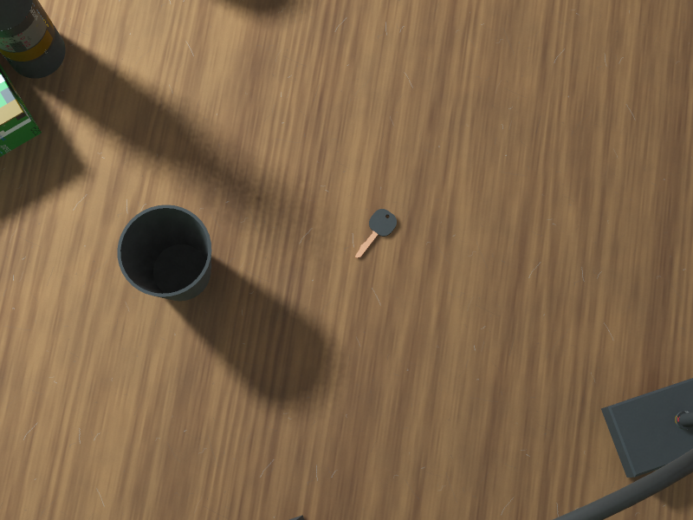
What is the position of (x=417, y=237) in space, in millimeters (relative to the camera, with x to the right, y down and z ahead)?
(72, -23, 1025)

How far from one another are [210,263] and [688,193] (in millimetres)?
489

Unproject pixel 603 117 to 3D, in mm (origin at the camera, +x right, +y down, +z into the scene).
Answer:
(266, -148, 1052)

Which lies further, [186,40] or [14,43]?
[186,40]

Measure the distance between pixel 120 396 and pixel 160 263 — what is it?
0.446 ft

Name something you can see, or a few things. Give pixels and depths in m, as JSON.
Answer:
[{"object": "key", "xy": [378, 228], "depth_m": 1.024}]

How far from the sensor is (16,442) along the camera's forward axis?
3.221 ft

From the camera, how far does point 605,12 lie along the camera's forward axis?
107.8 centimetres

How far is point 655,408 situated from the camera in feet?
3.143

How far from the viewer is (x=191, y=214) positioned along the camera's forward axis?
93.2 cm

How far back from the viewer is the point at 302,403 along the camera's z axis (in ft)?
3.247

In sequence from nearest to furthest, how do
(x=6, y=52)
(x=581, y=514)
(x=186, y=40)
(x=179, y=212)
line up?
1. (x=581, y=514)
2. (x=179, y=212)
3. (x=6, y=52)
4. (x=186, y=40)

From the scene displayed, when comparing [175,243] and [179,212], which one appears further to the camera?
[175,243]

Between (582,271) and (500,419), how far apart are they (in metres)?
0.170

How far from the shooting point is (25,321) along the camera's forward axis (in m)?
1.007

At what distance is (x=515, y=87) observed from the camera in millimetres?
1059

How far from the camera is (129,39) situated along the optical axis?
1071mm

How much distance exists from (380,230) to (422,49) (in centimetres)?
20.1
